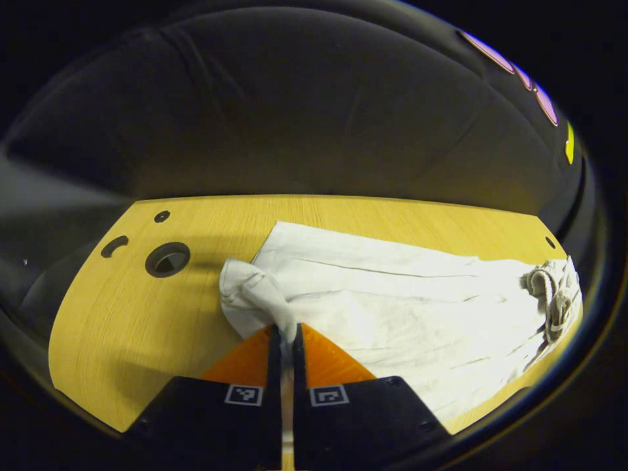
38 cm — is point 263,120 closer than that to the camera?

yes

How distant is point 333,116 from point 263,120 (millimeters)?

64 mm

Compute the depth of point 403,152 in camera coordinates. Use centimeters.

20.4 cm

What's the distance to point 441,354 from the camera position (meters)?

0.116 m

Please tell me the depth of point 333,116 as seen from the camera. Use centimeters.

16.6 cm

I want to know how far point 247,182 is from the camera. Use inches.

9.4 in

